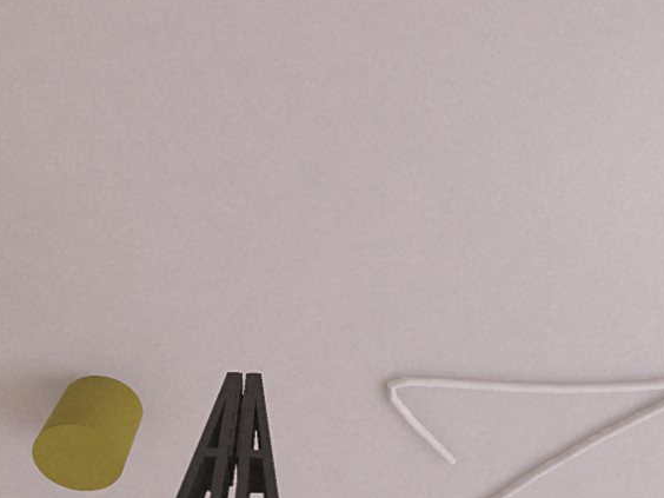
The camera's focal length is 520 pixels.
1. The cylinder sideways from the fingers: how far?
Left 6.0cm
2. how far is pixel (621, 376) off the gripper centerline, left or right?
Right 14.5cm
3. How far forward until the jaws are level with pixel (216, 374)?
5.7cm
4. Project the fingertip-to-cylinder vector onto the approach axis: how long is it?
2.8cm
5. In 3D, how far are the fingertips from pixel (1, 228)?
10.9cm
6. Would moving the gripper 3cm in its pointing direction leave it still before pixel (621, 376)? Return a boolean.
True
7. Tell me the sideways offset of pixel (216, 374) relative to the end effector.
Left 1.8cm
